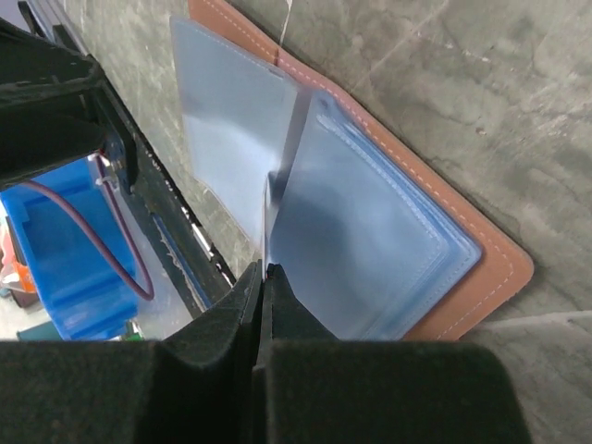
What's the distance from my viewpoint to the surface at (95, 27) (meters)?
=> About 0.32 m from the camera.
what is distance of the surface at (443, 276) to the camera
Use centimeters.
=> Approximately 11 cm.
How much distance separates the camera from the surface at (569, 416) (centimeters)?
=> It's about 10 cm away.
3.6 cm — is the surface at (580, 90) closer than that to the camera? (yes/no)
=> No
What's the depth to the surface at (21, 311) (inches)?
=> Depth: 105 in.
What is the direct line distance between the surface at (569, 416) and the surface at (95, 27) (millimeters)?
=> Roughly 383 mm.
